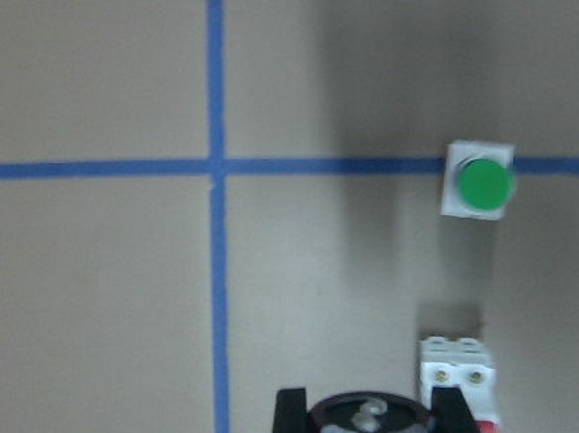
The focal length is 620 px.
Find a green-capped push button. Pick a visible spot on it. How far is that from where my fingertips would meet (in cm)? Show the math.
Where the fingertips would meet: at (367, 424), depth ≈ 16.0 cm
Green-capped push button: at (483, 181), depth ≈ 30.5 cm
Forward = object depth - fingertip depth = 30.5 - 16.0 = 14.5 cm
Right of the fingertips ≈ 6.8 cm
Down from the fingertips ≈ -6.8 cm
Total distance = √(forward² + right² + down²) = √(14.5² + 6.8² + (-6.8)²) = 17.4 cm
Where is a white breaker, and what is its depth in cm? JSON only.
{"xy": [451, 364], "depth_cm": 31.7}
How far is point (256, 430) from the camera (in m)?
0.360
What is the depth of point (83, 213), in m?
0.359
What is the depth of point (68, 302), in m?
0.365
